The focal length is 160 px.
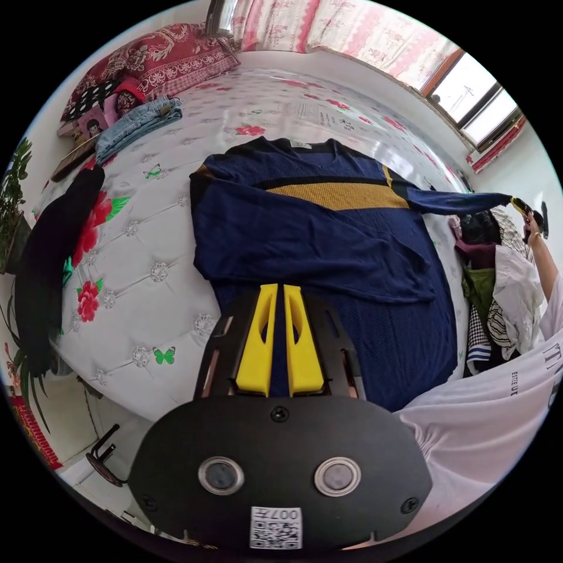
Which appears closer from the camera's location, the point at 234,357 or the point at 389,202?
the point at 234,357

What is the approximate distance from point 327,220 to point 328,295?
0.504 feet

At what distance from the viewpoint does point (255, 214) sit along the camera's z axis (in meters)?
0.29

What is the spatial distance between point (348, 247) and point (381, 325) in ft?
0.56

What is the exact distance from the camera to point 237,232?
10.53 inches

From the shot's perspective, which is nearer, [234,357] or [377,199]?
[234,357]

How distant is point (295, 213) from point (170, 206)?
25.6 centimetres

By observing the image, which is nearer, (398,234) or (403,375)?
(403,375)

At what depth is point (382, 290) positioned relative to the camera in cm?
29.9

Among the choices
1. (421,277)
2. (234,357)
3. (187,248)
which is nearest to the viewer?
(234,357)

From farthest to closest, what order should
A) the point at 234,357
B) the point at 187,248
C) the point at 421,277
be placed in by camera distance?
the point at 421,277 > the point at 187,248 > the point at 234,357

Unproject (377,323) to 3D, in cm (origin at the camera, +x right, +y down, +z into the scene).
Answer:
(18.4, 7.2, 28.8)

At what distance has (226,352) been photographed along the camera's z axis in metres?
0.07

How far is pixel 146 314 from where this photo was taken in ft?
0.72

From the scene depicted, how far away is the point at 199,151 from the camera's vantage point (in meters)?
0.31

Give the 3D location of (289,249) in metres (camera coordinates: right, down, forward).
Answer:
(0.009, -0.064, 0.280)

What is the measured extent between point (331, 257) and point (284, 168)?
25.0cm

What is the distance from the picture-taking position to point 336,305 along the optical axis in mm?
276

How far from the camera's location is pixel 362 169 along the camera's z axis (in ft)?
1.31

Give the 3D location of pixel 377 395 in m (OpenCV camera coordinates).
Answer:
(0.185, 0.216, 0.252)

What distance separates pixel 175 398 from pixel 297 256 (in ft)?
1.04

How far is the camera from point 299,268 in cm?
27.1

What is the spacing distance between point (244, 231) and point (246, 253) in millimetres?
43
